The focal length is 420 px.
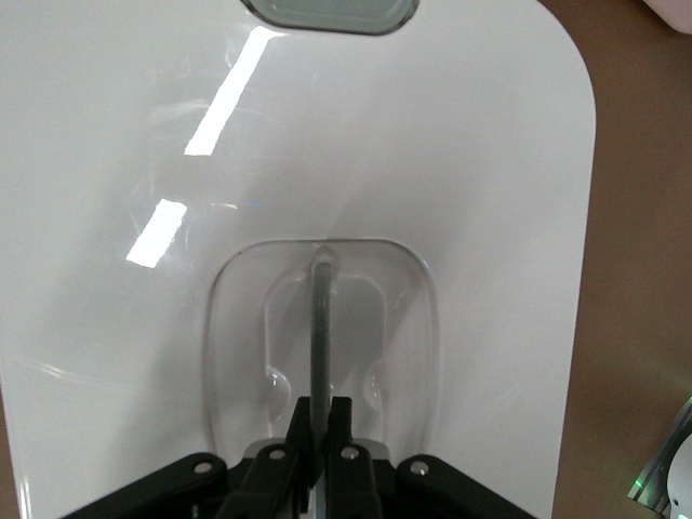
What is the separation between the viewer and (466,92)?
15.9cm

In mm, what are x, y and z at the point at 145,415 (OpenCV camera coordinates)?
(-81, 60, 166)

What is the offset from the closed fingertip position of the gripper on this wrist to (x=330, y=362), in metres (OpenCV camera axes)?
(0.003, -0.023, 0.004)

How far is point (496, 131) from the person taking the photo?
164 millimetres

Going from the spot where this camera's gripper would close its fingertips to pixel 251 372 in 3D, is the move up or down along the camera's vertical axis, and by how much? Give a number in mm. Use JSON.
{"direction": "up", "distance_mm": 18}

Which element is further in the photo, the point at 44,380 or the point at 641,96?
the point at 641,96

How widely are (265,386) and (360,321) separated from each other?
0.047 meters

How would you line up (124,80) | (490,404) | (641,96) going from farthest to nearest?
(641,96)
(490,404)
(124,80)

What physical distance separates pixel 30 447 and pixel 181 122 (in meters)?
0.133

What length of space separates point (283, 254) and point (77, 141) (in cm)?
8.2

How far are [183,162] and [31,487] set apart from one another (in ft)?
0.441

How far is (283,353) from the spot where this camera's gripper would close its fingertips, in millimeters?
31

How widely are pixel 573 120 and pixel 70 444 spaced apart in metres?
0.231

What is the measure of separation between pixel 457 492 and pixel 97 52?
171mm

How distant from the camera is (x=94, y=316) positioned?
15.7cm

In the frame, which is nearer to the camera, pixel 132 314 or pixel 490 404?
pixel 132 314

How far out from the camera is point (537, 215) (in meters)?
0.171

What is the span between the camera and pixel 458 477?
10.6 centimetres

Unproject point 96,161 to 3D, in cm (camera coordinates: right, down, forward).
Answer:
(-9.0, -3.7, 14.8)

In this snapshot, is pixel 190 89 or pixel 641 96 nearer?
pixel 190 89

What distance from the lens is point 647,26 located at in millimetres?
429

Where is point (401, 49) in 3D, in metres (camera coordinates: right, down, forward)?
(0.019, -0.080, 0.155)

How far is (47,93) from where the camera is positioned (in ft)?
0.454

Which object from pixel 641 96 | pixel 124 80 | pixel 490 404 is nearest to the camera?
pixel 124 80

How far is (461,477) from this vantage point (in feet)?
0.347

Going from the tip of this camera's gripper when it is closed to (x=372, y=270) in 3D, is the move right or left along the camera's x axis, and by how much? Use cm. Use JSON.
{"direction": "right", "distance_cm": 2.0}

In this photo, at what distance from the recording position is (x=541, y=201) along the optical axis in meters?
0.169
